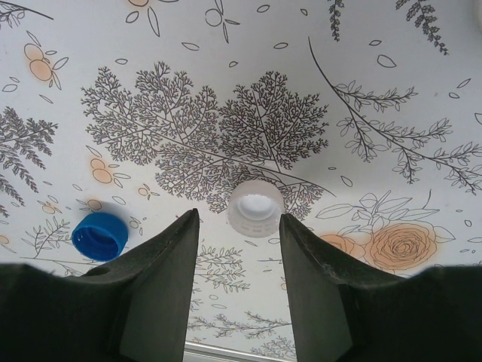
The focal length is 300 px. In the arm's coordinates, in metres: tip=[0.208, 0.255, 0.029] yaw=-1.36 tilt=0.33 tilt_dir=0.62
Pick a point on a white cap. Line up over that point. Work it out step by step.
White cap: at (256, 209)
Spot straight below the gripper: (242, 202)
Offset right in the picture ≈ 0.007 m
Offset up in the picture ≈ -0.005 m
Picture right, in the arm's axes = (cos(yaw), sin(yaw)) = (cos(-1.36), sin(-1.36)) = (0.209, -0.978)
Picture up, in the arm's axes = (-sin(yaw), cos(yaw)) = (0.978, 0.209)
Move = offset right × picture right + offset up × picture up = 0.007 × (0.209, -0.978) + (-0.005) × (0.978, 0.209) = (-0.003, -0.008) m
Goal = tip + move = (0.208, 0.255) + (-0.003, -0.008) = (0.205, 0.247) m
Length of the move = √((-0.003)² + (-0.008)²) = 0.009 m
Already lined up (within 0.02 m)? 0.009 < 0.02, so yes
